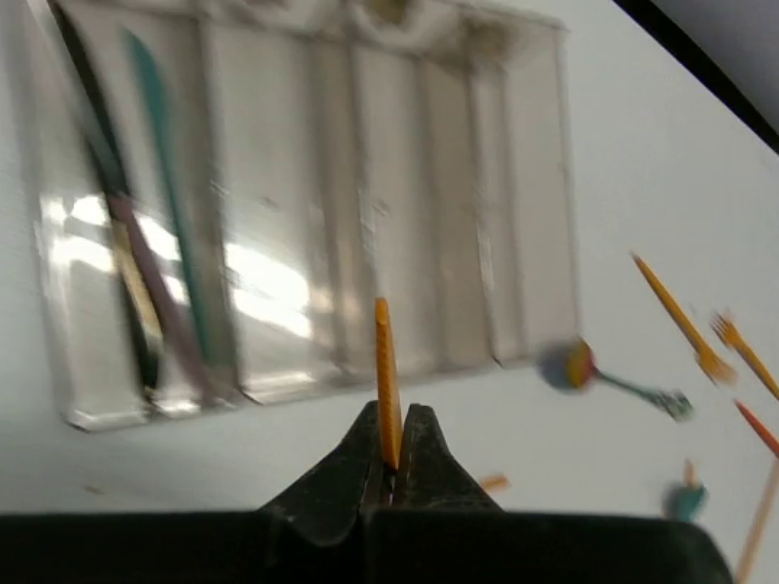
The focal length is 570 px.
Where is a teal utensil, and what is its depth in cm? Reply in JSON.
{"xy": [151, 83], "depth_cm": 31.6}
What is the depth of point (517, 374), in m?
0.453
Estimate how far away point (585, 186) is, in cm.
48.3
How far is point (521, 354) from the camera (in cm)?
45.4
